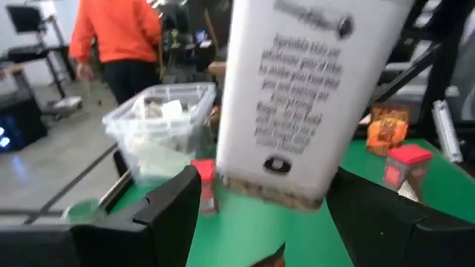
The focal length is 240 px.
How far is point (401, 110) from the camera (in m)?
0.552
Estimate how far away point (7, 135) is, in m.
2.860
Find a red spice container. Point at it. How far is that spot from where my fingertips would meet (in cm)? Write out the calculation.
Where the fingertips would meet: at (262, 178), depth: about 11.0 cm
Red spice container: at (205, 165), depth: about 45.9 cm
Ahead = object depth - fingertip depth = 45.9 - 11.0 = 34.9 cm
Right of the fingertips: about -7.6 cm
Down from the fingertips: about 3.7 cm
Distance = sqrt(ahead^2 + right^2 + down^2) = sqrt(34.9^2 + (-7.6)^2 + 3.7^2) = 35.9 cm
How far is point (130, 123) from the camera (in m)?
0.466
